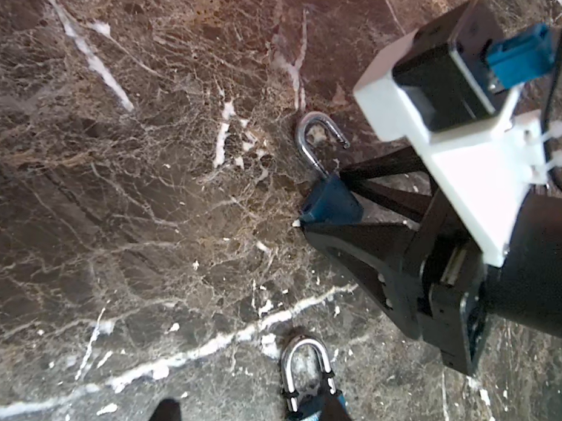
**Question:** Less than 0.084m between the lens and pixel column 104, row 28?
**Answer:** no

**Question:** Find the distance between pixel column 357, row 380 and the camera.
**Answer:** ~0.275m

